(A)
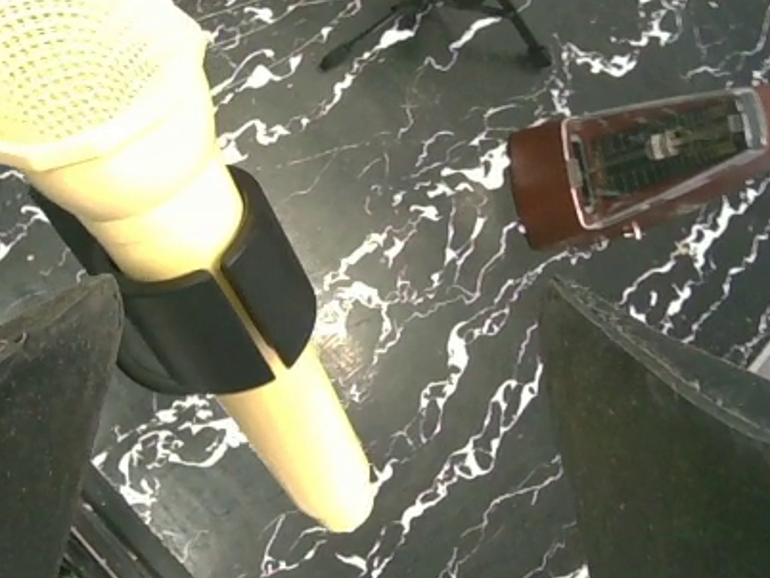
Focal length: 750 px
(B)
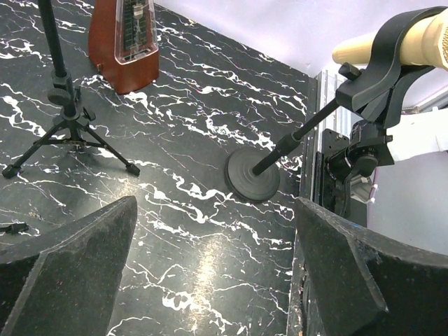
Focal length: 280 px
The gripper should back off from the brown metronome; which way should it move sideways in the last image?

right

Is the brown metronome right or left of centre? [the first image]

right

